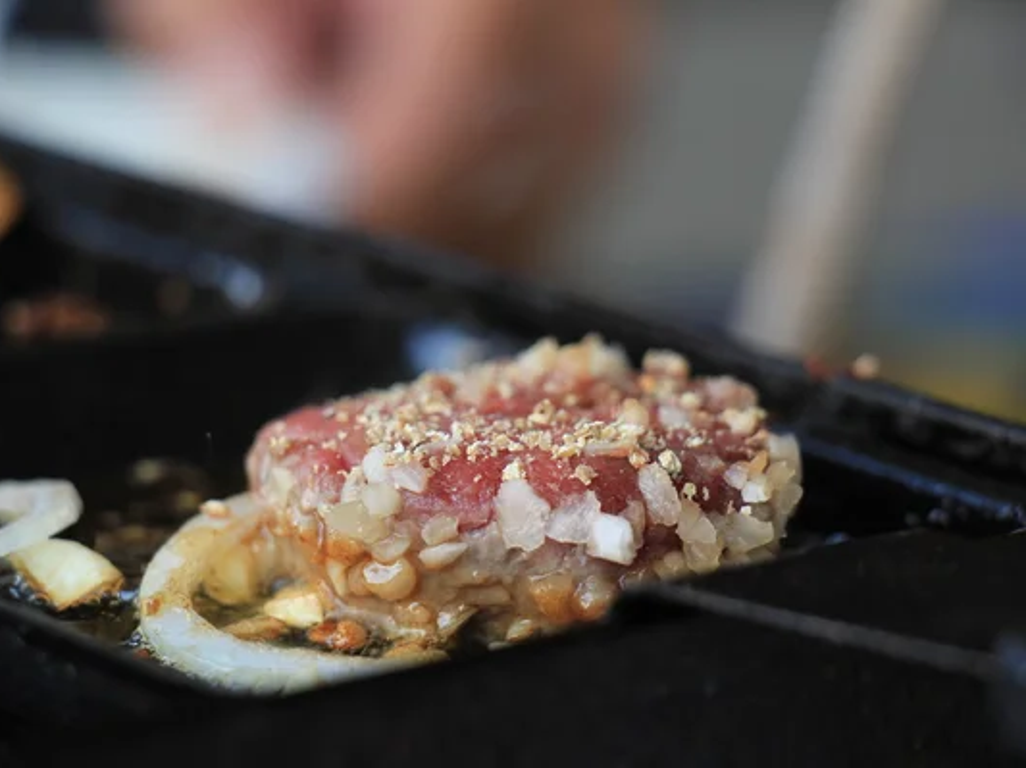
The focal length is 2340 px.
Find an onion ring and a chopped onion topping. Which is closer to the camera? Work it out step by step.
Onion ring: pixel (216, 643), depth ≈ 31.3 cm
Chopped onion topping: pixel (16, 516), depth ≈ 36.7 cm
Depths: 31.3 < 36.7
Answer: onion ring
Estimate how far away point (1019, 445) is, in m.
0.357
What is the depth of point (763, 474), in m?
0.326
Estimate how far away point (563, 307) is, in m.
0.433
